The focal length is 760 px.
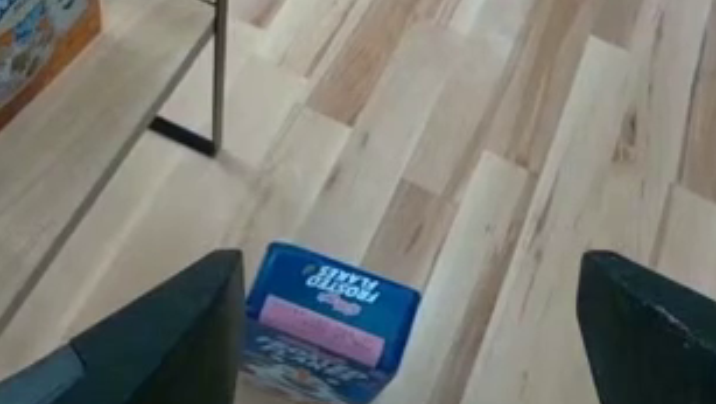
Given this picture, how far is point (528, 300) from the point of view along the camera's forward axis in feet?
1.606

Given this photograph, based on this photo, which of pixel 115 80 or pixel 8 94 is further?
pixel 115 80

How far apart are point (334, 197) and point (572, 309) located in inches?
6.68

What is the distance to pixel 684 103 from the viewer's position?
0.584 m

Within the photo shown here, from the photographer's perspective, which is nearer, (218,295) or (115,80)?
(218,295)

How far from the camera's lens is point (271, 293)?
33.2 cm

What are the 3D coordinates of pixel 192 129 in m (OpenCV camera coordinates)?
(-0.111, -0.049, 0.501)

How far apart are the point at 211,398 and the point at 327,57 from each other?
1.555ft

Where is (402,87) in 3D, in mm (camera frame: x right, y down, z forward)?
(32, -83, 546)

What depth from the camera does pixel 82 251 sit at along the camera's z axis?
1.490 feet

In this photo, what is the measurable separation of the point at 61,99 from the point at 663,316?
30.1cm

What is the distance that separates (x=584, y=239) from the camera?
1.694 feet

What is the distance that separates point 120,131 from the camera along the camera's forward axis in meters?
0.329

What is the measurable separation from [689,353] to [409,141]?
45.2 centimetres

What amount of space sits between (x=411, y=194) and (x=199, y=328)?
0.429 meters

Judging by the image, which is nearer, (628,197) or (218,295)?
(218,295)

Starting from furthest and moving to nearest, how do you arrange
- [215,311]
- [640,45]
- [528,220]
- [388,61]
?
[640,45], [388,61], [528,220], [215,311]

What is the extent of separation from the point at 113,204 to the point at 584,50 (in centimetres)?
37.2

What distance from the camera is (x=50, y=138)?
0.321 metres

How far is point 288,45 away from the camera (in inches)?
21.43

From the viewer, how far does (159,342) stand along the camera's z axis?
3.01 inches

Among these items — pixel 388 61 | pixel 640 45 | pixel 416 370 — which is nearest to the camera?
pixel 416 370

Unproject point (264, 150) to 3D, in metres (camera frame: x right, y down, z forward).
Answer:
(-0.062, -0.035, 0.504)
